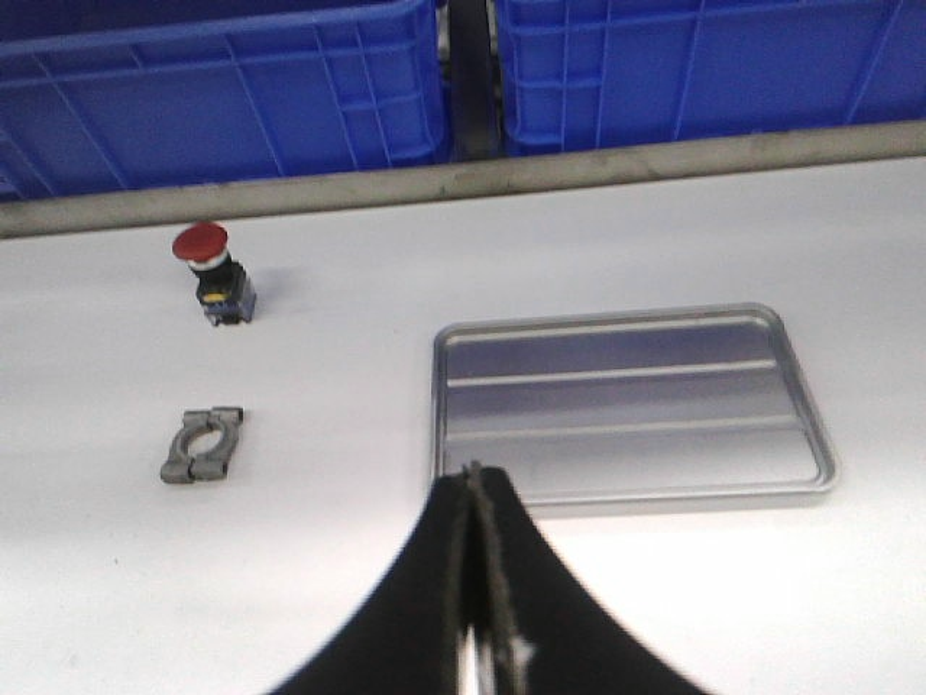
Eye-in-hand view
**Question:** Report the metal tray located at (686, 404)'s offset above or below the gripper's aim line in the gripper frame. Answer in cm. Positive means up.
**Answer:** -13.0

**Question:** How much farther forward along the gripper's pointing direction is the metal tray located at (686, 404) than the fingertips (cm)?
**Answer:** 30.7

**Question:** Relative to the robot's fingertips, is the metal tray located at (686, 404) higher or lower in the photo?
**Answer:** Higher

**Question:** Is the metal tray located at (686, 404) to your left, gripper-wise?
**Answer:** No

